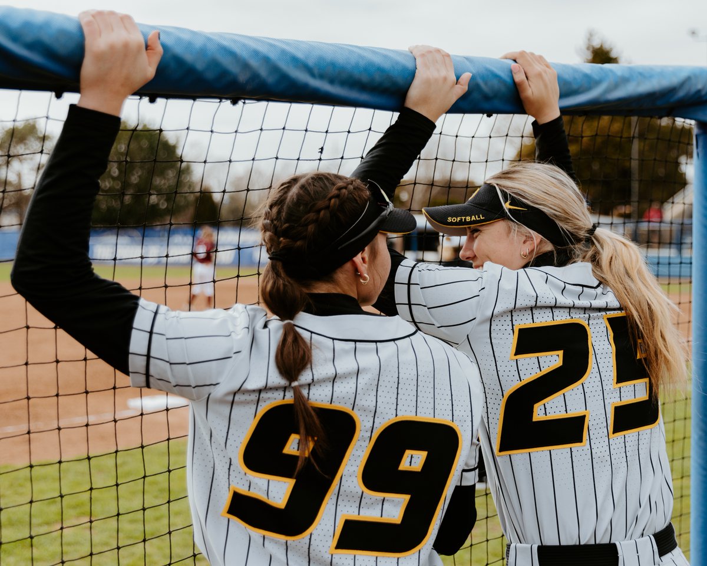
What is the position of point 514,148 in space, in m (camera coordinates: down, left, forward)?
(-4.73, -5.64, 23.14)

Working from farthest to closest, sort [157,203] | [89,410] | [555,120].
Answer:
[157,203]
[89,410]
[555,120]

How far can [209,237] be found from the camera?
15789mm

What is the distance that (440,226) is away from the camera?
221cm

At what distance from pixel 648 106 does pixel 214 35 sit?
6.14ft

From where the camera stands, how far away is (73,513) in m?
4.67

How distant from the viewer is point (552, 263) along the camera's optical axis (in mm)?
2041

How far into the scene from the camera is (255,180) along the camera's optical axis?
2050 cm

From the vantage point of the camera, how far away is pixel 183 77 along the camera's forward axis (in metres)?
1.67

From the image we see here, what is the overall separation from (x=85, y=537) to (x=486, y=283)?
370 cm

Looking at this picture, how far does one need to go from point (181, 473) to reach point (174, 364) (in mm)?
4582

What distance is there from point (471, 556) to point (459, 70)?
9.69ft

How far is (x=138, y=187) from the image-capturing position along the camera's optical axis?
22.4 metres

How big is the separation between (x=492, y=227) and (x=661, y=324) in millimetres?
568

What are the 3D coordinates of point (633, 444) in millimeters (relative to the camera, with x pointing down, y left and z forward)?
(470, -814, 1916)

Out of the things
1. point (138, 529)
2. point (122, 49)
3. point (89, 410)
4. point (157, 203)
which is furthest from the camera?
point (157, 203)

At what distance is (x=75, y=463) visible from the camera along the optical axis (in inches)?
229

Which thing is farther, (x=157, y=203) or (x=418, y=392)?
(x=157, y=203)

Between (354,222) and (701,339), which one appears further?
(701,339)

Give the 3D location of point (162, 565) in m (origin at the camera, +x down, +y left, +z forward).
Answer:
(1.70, 1.15, 3.98)

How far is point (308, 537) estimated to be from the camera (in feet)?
4.64

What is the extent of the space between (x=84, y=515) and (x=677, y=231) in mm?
23327

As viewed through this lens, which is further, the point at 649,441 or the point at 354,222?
the point at 649,441
